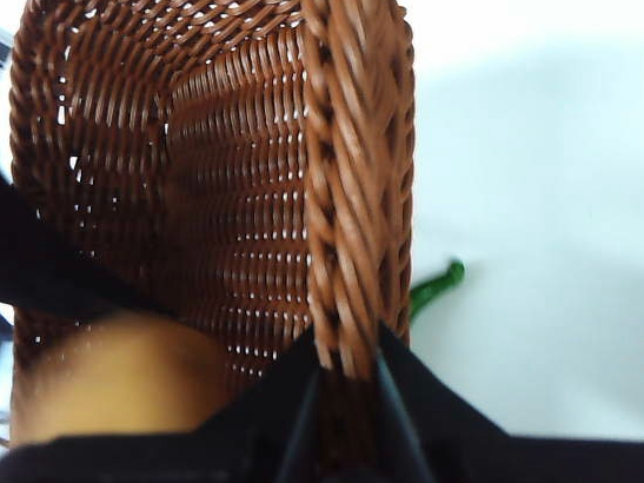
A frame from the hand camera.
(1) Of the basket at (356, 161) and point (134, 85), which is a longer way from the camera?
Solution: point (134, 85)
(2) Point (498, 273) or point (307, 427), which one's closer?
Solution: point (307, 427)
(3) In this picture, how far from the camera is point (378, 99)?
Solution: 117 millimetres
